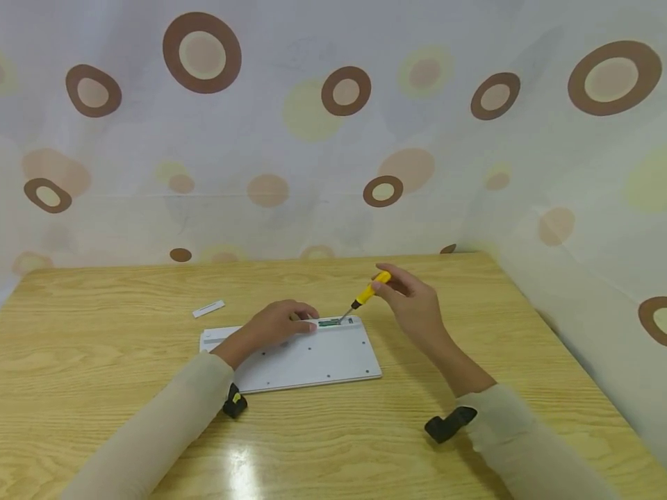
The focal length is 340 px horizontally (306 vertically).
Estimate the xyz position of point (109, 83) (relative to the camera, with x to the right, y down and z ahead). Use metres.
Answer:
(-0.301, -0.249, 0.429)

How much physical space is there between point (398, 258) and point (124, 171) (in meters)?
0.58

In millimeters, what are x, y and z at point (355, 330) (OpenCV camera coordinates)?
(35, 153, 596)

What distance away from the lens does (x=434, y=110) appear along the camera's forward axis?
0.57 m

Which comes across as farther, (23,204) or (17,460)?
(23,204)

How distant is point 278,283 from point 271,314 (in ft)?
0.57

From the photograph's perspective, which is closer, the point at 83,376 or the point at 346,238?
the point at 83,376

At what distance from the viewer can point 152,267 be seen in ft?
2.19

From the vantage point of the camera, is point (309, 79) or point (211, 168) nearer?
point (309, 79)

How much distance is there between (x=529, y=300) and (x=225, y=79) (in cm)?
67.6

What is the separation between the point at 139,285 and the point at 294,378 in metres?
0.37

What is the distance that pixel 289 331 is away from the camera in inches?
21.92

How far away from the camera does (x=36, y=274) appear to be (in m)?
0.63

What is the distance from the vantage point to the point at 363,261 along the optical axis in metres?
0.76

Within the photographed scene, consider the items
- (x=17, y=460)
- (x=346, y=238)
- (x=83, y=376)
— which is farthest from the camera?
(x=346, y=238)

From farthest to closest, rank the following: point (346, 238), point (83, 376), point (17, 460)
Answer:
1. point (346, 238)
2. point (83, 376)
3. point (17, 460)

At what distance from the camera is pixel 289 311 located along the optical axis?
549 mm

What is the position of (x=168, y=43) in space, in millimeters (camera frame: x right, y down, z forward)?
(-211, -294, 419)

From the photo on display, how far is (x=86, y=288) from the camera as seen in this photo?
615 mm

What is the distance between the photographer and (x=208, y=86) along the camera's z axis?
0.47 metres

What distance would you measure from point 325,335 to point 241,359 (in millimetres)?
156

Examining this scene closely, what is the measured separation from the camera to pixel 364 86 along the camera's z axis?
20.32 inches

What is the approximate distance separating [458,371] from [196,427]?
0.34 metres
